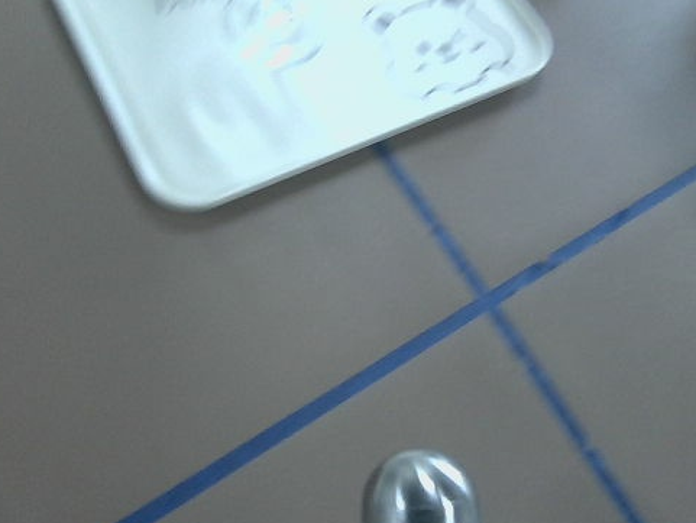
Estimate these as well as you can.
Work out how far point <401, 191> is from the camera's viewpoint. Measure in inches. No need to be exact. 17 inches.
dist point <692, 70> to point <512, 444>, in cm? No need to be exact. 34 centimeters.
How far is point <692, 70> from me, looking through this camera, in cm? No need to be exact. 52 centimeters.
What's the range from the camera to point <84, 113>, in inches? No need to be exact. 16 inches.
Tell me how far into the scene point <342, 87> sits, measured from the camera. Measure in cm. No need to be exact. 44 centimeters.
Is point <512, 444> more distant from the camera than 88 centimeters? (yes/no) No.
